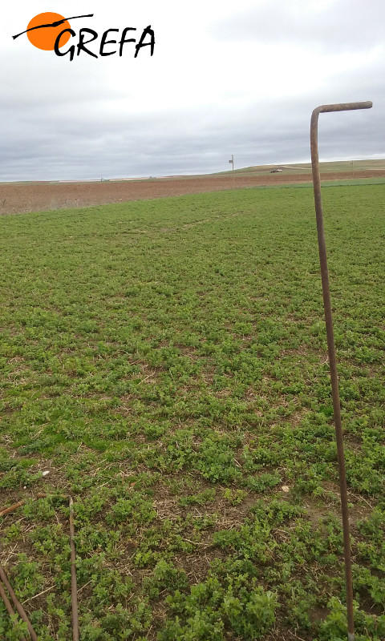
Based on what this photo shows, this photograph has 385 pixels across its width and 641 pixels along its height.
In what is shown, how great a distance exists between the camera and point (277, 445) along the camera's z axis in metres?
4.45

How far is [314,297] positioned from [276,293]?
2.91 ft

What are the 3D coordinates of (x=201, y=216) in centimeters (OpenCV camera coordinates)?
(48, -546, 2122)

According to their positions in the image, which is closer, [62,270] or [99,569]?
[99,569]

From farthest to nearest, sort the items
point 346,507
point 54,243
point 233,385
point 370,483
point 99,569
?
point 54,243, point 233,385, point 370,483, point 99,569, point 346,507

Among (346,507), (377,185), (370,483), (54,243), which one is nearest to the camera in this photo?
(346,507)

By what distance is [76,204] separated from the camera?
3038 cm

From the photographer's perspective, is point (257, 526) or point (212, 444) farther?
point (212, 444)

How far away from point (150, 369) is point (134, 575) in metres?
3.44

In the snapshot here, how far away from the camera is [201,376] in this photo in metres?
6.00

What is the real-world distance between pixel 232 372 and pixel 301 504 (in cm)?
261

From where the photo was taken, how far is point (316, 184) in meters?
2.12

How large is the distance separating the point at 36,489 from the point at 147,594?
1635mm

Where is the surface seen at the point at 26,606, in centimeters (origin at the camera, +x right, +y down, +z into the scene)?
(-118, 204, 287)

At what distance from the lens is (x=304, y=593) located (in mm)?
2850

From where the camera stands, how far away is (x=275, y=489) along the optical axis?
153 inches

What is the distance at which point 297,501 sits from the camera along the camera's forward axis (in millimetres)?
3721

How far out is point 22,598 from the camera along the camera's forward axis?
9.60ft

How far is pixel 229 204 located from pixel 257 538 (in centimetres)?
2386

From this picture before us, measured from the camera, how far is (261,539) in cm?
329

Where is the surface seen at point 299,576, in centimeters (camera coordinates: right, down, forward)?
(80, 192, 302)

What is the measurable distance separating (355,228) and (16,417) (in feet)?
47.4

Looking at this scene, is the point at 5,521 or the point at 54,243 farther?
the point at 54,243
